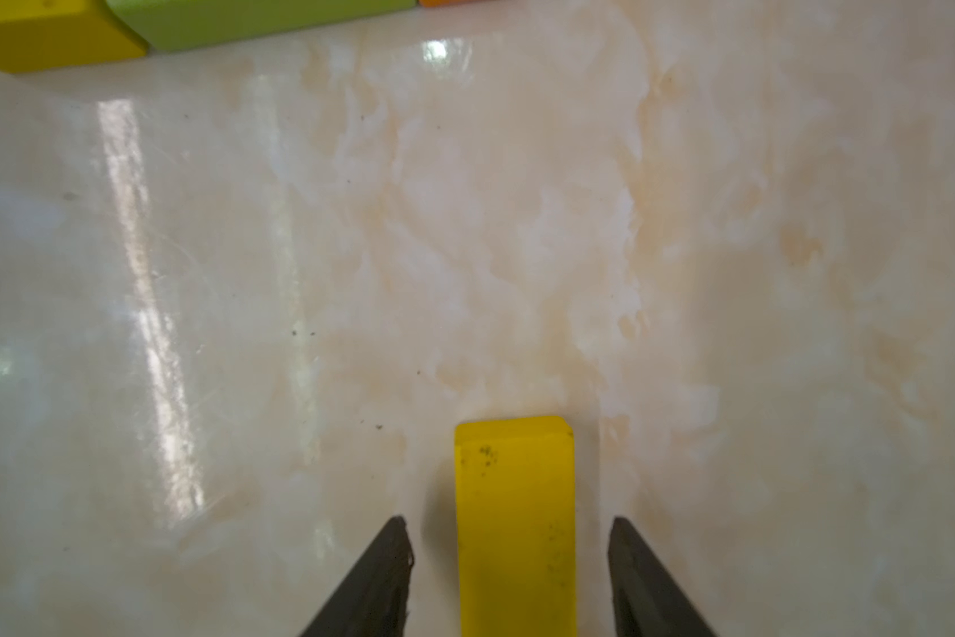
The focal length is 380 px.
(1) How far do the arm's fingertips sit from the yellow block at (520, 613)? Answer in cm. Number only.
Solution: 1.2
